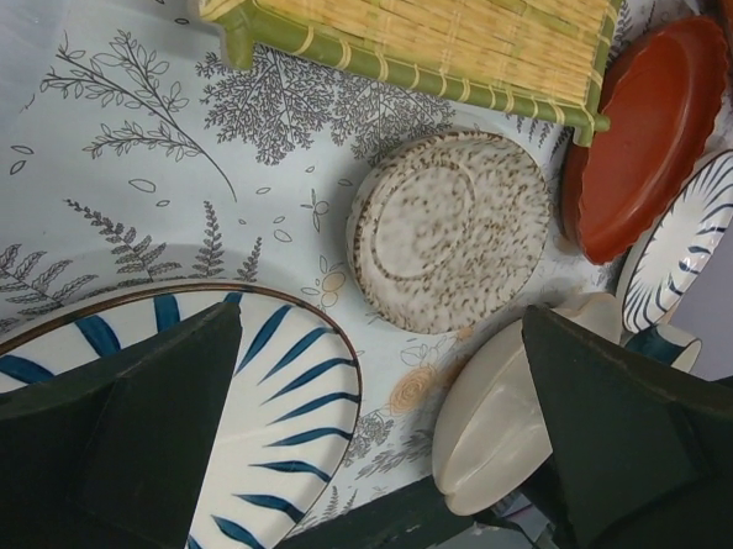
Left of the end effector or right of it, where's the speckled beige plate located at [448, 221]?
Looks like right.
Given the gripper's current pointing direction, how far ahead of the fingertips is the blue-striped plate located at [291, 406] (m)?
Looks like 0.017 metres.
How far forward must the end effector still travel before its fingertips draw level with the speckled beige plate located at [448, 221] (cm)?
Estimated 9.8 centimetres.
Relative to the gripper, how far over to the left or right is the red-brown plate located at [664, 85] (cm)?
Looks like 19.8 centimetres right.
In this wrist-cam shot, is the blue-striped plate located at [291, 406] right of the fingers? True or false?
False.
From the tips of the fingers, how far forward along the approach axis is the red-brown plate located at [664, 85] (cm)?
23.0 centimetres along the approach axis.
